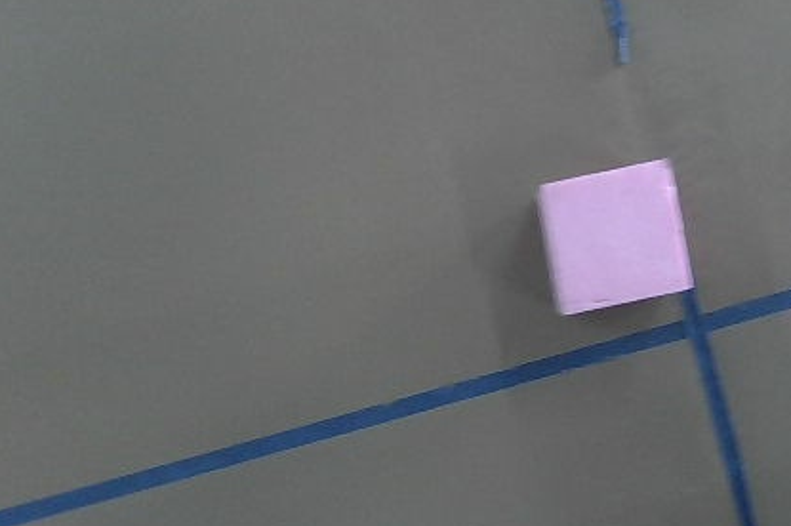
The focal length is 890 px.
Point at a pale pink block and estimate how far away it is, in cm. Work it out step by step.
Position in the image: (610, 225)
Edges: (547, 251), (681, 223)
Apparent size = sqrt((681 - 547)**2 + (251 - 223)**2) = 137 px
Actual size ~ 6.1 cm
Distance = focal length * actual size / apparent size = 890 * 6.1 / 137 = 39.6 cm
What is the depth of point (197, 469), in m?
0.45
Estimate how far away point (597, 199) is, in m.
0.39
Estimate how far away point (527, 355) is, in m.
0.45
